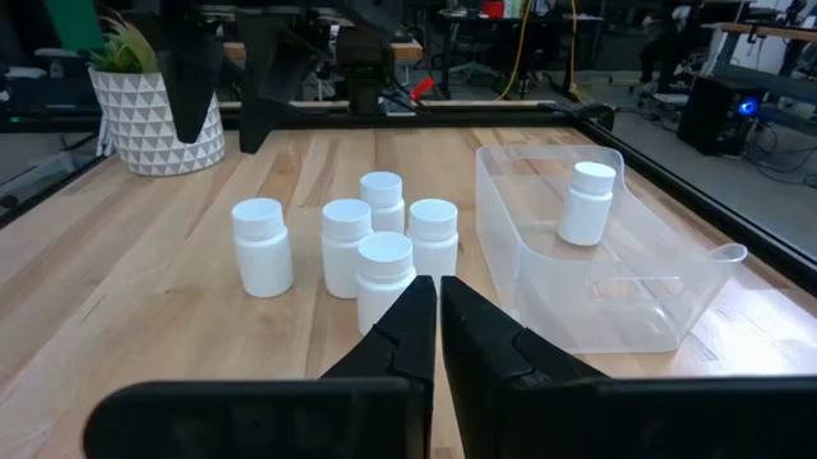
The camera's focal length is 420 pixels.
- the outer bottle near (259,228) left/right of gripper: left
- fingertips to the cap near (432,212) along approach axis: 7.7 inches
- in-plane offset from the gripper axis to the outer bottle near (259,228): left: 4.6 inches, down: 1.9 inches
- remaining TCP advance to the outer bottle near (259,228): 7.2 inches
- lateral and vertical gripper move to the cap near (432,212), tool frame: right: 0.3 inches, down: 1.6 inches
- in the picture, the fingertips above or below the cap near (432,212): below
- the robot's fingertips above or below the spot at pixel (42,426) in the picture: above
